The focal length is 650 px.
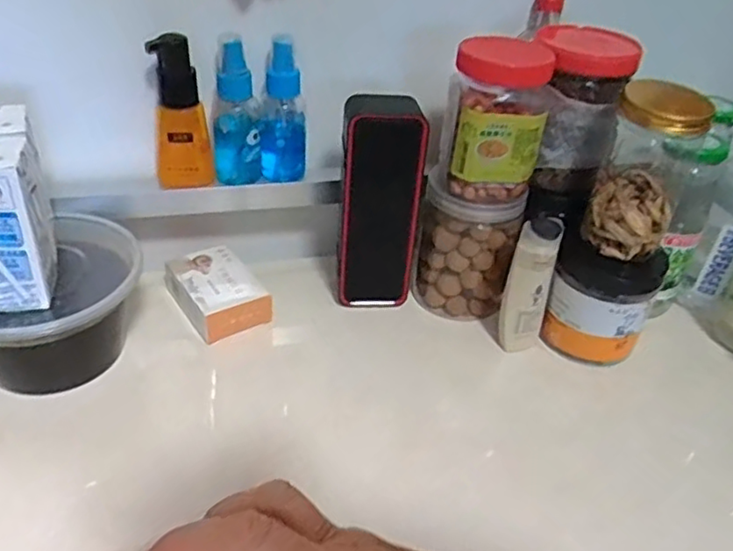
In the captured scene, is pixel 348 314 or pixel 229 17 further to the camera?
pixel 348 314

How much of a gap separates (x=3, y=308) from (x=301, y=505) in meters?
0.276

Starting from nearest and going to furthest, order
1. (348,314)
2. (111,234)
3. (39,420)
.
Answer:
(39,420) < (111,234) < (348,314)

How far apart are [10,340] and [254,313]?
0.180 m

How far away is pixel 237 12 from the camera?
49.7 cm

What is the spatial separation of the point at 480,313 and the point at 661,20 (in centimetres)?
40.9

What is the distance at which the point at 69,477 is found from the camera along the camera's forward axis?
415 mm

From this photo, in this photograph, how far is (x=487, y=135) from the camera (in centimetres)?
47.0

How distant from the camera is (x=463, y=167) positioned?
49.1 cm

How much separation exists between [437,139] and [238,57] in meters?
0.171

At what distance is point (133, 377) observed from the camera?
1.652 ft

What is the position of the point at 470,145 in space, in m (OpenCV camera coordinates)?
(0.076, -0.095, 0.477)

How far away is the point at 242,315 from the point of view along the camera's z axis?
53.0 cm

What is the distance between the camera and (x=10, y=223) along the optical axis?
39.0cm

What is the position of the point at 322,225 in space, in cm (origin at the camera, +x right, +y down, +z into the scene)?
(-4.2, -4.8, 61.7)

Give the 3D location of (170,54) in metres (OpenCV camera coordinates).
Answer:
(-0.147, -0.165, 0.487)

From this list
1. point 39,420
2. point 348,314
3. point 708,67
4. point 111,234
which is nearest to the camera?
point 39,420

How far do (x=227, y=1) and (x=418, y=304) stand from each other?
294mm

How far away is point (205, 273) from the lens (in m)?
0.547

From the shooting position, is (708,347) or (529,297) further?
(708,347)

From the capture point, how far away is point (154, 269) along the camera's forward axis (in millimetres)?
598

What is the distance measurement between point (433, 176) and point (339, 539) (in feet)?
1.088
